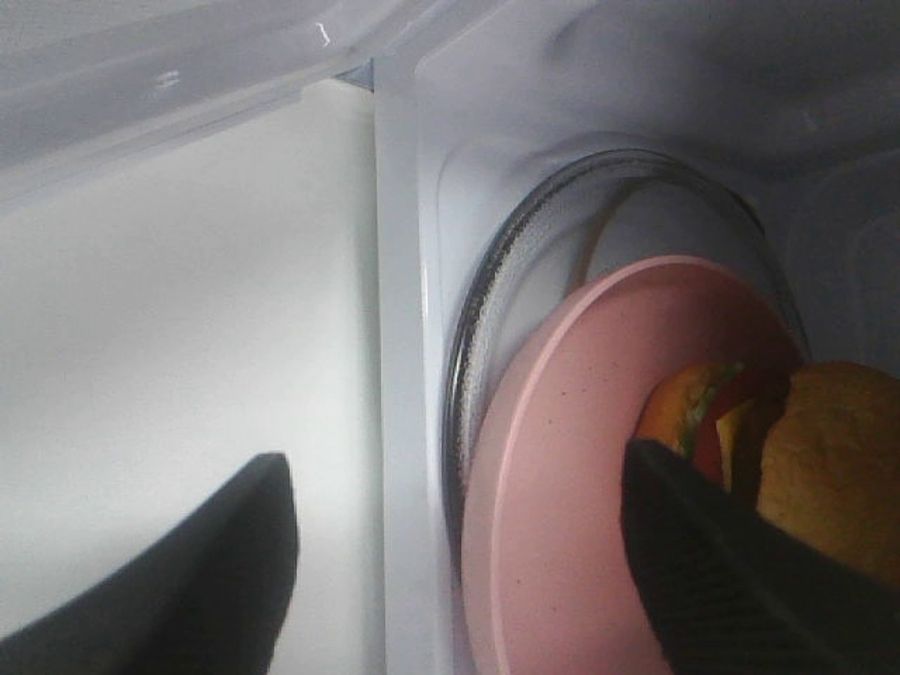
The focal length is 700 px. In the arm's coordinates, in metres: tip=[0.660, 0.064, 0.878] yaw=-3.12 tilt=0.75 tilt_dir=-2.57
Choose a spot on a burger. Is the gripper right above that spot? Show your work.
Burger: at (830, 464)
Where the gripper would land: (175, 410)
Gap right in the picture ≈ 0.153 m
Gap up in the picture ≈ -0.014 m
Picture right, in the arm's axes = (cos(yaw), sin(yaw)) = (cos(-3.12), sin(-3.12)) = (-1.000, -0.022)
Picture up, in the arm's axes = (-sin(yaw), cos(yaw)) = (0.022, -1.000)
Move = gap right × picture right + gap up × picture up = 0.153 × (-1.000, -0.022) + (-0.014) × (0.022, -1.000) = (-0.153, 0.011) m
Target = tip + move = (0.660, 0.064) + (-0.153, 0.011) = (0.507, 0.075) m
Distance to move = √((-0.153)² + 0.011²) = 0.153 m
Lined up (within 0.02 m)? 0.153 ≥ 0.02, so no
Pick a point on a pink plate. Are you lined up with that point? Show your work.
Pink plate: at (561, 478)
Where the gripper would land: (175, 410)
Gap right in the picture ≈ 0.118 m
Gap up in the picture ≈ -0.029 m
Picture right, in the arm's axes = (cos(yaw), sin(yaw)) = (cos(-3.12), sin(-3.12)) = (-1.000, -0.022)
Picture up, in the arm's axes = (-sin(yaw), cos(yaw)) = (0.022, -1.000)
Move = gap right × picture right + gap up × picture up = 0.118 × (-1.000, -0.022) + (-0.029) × (0.022, -1.000) = (-0.119, 0.026) m
Target = tip + move = (0.660, 0.064) + (-0.119, 0.026) = (0.541, 0.090) m
Distance to move = √((-0.119)² + 0.026²) = 0.122 m
Lined up (within 0.02 m)? 0.122 ≥ 0.02, so no
